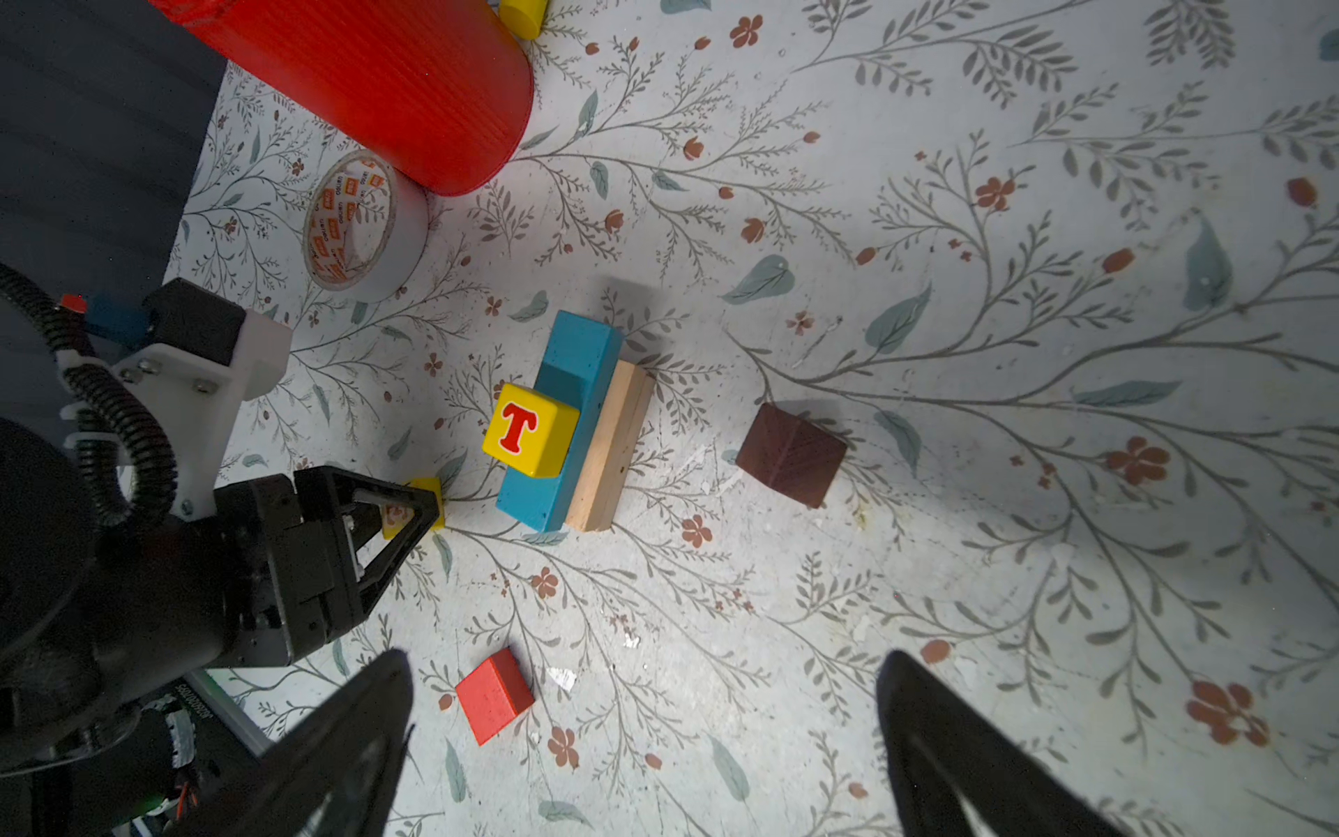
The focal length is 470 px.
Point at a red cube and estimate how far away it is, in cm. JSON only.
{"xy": [495, 695], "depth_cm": 23.6}
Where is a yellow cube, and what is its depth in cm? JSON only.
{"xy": [527, 440], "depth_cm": 18.8}
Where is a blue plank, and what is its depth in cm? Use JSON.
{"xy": [579, 364], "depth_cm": 20.5}
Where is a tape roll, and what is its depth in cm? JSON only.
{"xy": [365, 224], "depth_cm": 33.9}
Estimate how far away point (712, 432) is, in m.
0.224
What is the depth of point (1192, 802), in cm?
15.0
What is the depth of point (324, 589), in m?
0.184
